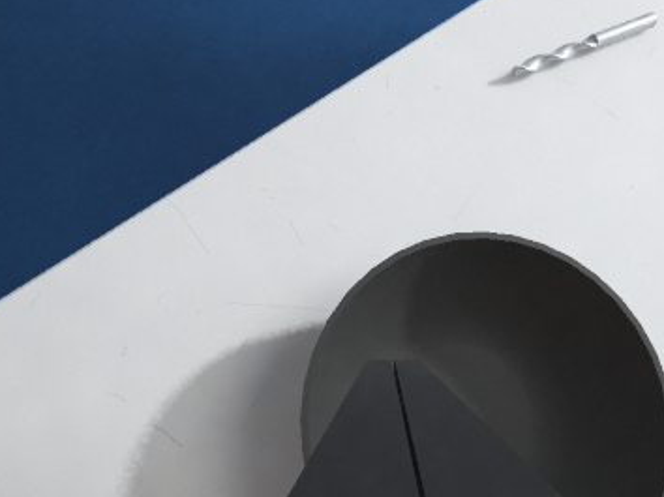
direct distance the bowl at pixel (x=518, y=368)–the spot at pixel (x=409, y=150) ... 12.3cm
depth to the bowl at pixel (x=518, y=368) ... 25.2cm
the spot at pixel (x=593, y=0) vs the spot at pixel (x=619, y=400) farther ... The spot at pixel (x=593, y=0)
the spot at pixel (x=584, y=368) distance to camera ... 24.2cm
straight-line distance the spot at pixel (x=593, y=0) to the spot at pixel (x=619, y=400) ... 23.2cm
